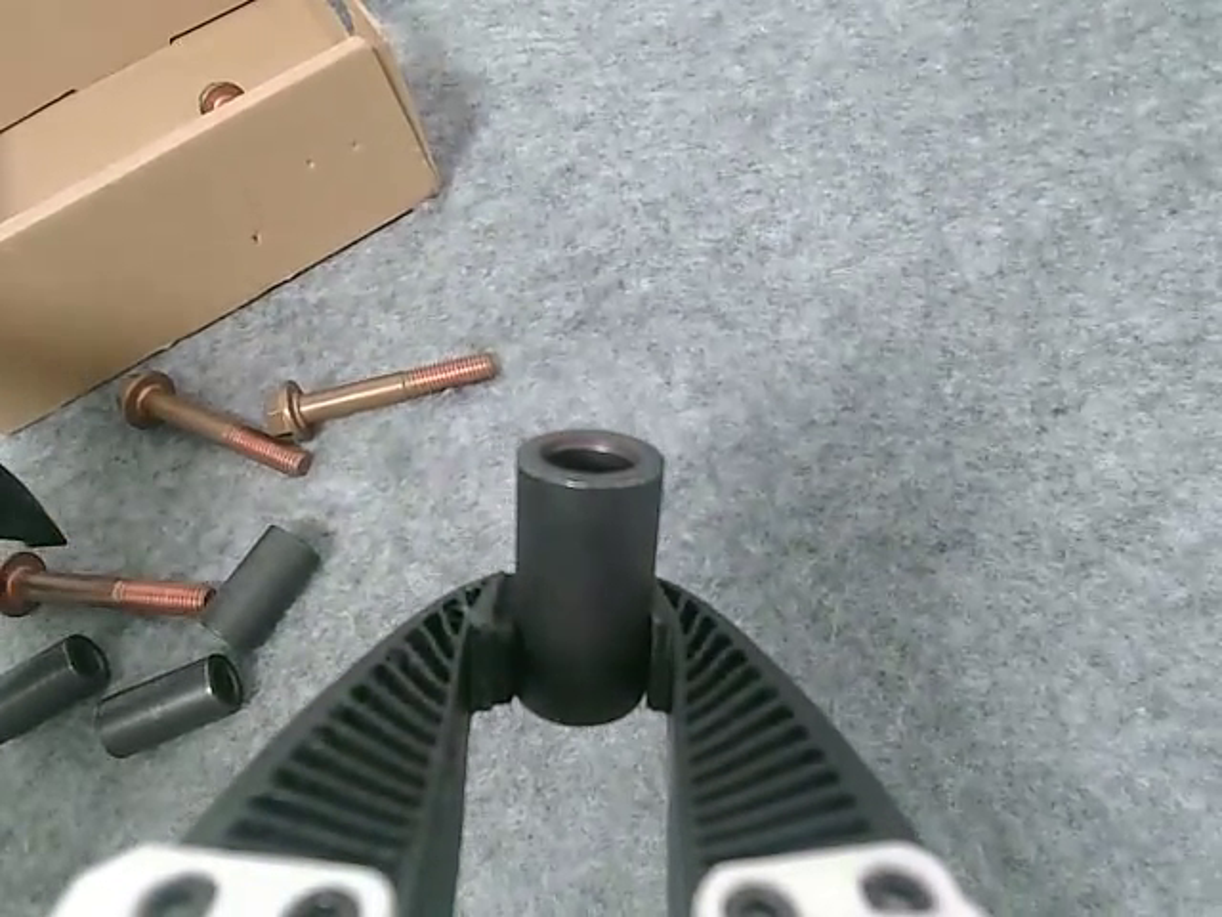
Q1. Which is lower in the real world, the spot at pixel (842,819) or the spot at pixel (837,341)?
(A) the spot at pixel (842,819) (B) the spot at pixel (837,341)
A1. B

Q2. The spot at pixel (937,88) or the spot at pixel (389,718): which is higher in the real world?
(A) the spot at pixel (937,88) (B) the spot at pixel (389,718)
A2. B

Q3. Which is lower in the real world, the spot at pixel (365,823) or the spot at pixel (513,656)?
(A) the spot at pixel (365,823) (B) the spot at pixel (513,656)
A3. B

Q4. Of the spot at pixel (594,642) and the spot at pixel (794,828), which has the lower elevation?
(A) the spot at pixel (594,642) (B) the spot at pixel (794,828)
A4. A

